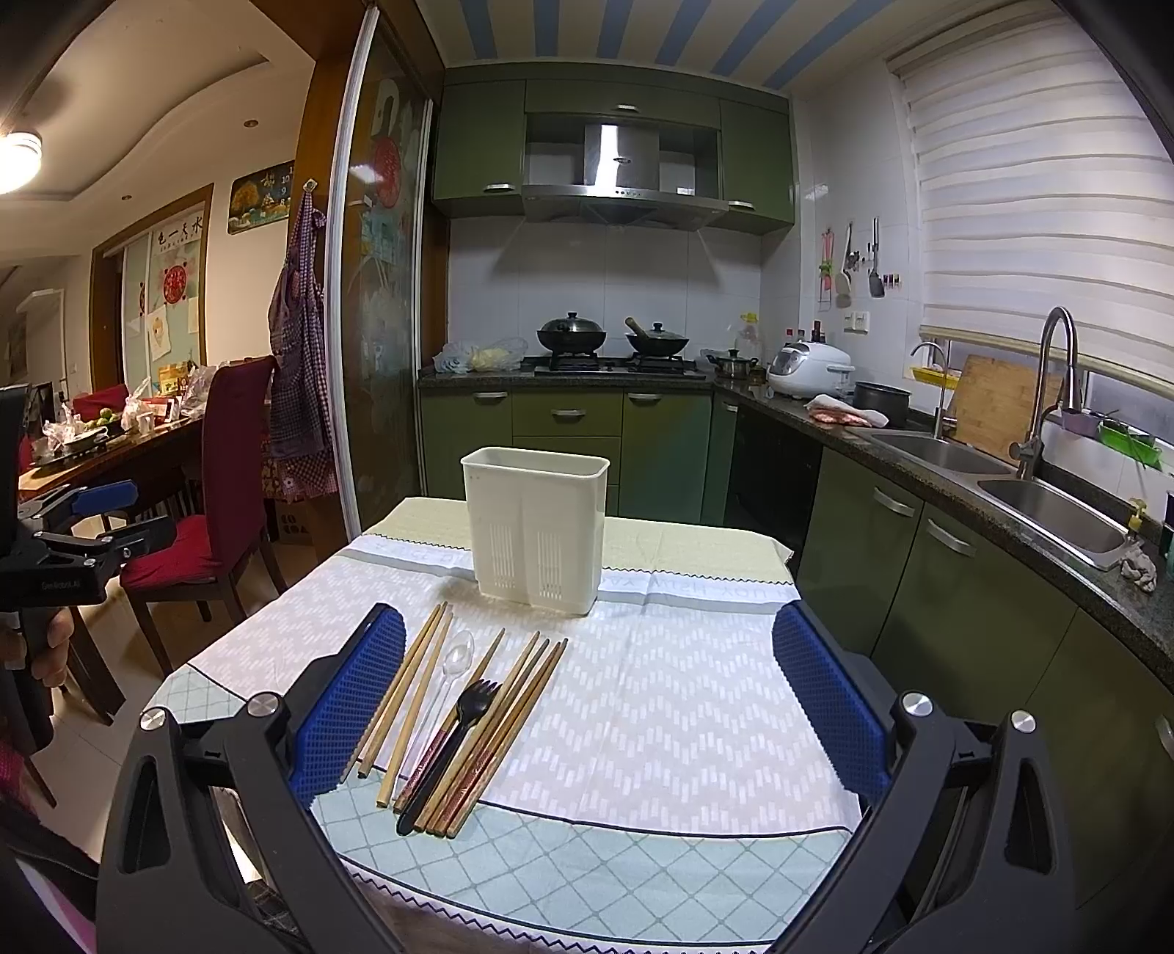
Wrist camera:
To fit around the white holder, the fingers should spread 14.2 cm.
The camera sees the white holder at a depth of 44.2 cm.
